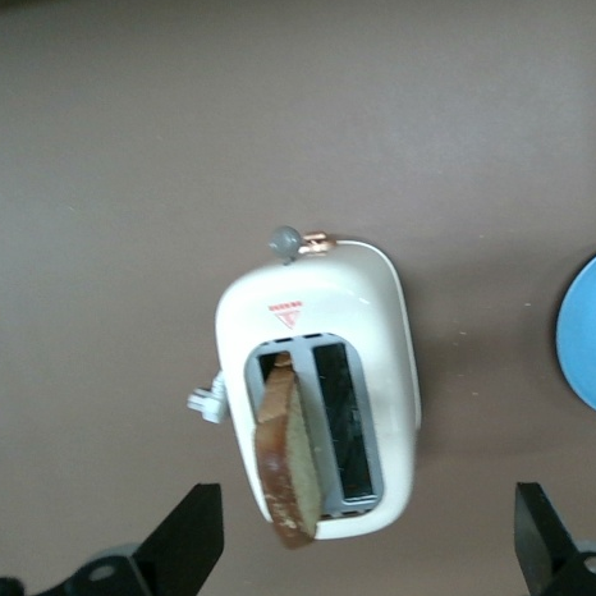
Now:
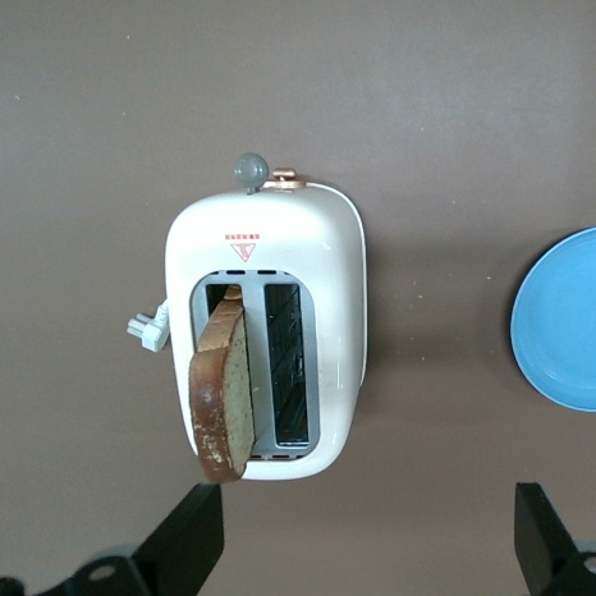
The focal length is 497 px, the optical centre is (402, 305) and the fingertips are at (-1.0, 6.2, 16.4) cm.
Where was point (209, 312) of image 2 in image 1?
[263, 382]
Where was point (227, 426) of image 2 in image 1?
[295, 491]
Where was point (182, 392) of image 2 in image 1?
[247, 460]
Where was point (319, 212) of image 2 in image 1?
[353, 271]
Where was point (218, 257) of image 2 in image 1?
[265, 328]
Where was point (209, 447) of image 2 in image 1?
[280, 514]
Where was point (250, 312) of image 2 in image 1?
[301, 376]
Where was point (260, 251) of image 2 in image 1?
[303, 317]
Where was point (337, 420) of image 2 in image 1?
[399, 468]
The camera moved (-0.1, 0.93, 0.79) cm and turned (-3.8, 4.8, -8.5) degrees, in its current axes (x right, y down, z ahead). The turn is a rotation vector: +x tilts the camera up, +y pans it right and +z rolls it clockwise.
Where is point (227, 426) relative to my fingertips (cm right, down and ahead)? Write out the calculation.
Match in image 1: (295, 491)
Lens distortion: small
Without the rotation = (295, 491) rotated by (3.8, -4.8, 8.5) degrees = (229, 438)
Shift in y = 438 - 426 = 12 px
Pixels from centre = 438 - 305 = 133 px
Depth = (focal length · move down - pixels from centre · move ahead) / shift = (497 · 0.93 - 133 · 0.79) / 12 = (462.21 - 105.07) / 12 = 357.14 / 12 = 29.8 cm
Right of the camera = (x - centre x) · depth / focal length = (227 - 402) · 29.8 / 497 = -10.5 cm
Down from the camera = (y - centre y) · depth / focal length = (426 - 305) · 29.8 / 497 = 7.3 cm
Offset = (right, down, depth) - fingertips = (-10.5, 7.3, 29.8) - (-1.0, 6.2, 16.4) = (-9.5, 1.1, 13.4) cm
Between the fingers? no
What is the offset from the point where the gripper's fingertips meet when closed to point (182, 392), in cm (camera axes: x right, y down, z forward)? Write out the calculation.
Match in image 1: (247, 460)
Lens distortion: small
Without the rotation = (247, 460) rotated by (3.8, -4.8, 8.5) degrees = (184, 401)
Shift in y = 401 - 392 = 9 px, too small to triangulate
Depth by eye ≈ 37.5 cm
Right of the camera = (x - centre x) · depth / focal length = (182 - 402) · 37.5 / 497 = -16.6 cm
Down from the camera = (y - centre y) · depth / focal length = (392 - 305) · 37.5 / 497 = 6.6 cm
Offset = (right, down, depth) - fingertips = (-16.6, 6.6, 37.5) - (-1.0, 6.2, 16.4) = (-15.6, 0.4, 21.1) cm
Between the fingers? no
